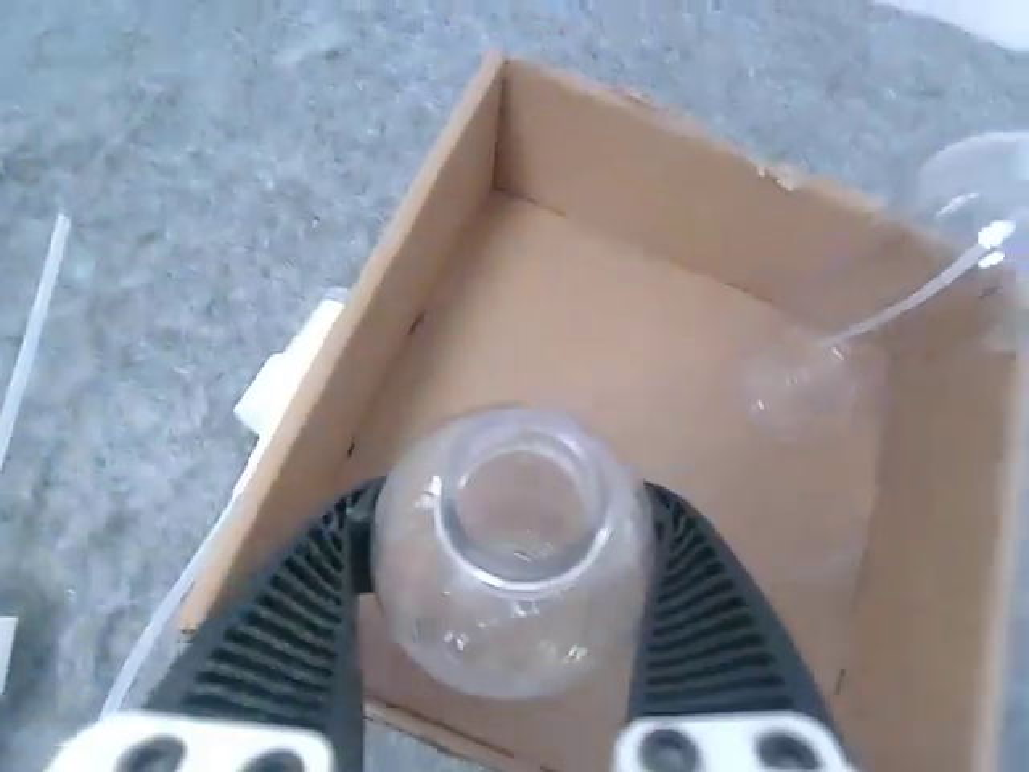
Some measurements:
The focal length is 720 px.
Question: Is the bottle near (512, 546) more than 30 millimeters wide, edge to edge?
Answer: Yes.

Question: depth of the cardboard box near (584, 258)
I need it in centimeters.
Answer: 22.7

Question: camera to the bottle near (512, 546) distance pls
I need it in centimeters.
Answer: 10.9

